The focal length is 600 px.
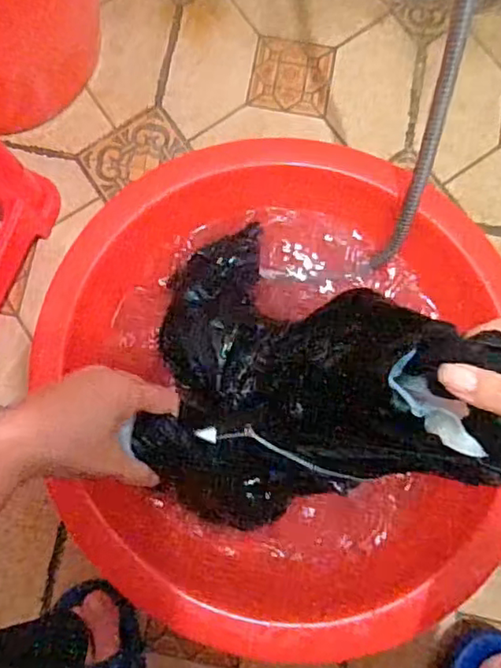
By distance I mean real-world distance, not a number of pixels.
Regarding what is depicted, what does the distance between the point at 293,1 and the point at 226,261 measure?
35.3 cm

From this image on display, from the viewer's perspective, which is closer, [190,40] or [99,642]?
[99,642]

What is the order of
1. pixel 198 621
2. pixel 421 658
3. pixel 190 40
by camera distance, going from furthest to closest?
pixel 190 40 → pixel 421 658 → pixel 198 621

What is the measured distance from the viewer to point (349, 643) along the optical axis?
0.500 m

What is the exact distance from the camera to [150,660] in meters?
0.600

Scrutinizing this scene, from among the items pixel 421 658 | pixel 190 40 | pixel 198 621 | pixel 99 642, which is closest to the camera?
pixel 198 621

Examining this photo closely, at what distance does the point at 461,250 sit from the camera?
1.835 ft

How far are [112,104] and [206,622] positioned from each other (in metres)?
0.549

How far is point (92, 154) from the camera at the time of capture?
0.669 m

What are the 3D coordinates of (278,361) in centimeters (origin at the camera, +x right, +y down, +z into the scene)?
(2.1, 2.1, 55.0)

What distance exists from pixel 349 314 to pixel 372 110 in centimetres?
32.4

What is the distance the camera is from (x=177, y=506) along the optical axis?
1.910 ft

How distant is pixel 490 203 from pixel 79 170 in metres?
0.470

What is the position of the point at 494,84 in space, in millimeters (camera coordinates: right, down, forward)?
(281, -297, 726)

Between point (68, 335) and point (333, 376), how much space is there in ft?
0.764

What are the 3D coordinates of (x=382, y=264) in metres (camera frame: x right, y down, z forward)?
(0.126, -0.073, 0.615)

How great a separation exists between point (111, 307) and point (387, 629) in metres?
0.354

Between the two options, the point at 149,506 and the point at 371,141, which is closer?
the point at 149,506

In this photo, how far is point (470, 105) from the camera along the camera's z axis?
731 millimetres

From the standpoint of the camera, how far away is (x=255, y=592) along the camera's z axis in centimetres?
58.5

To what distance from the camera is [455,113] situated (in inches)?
28.78

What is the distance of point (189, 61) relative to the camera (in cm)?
69.7
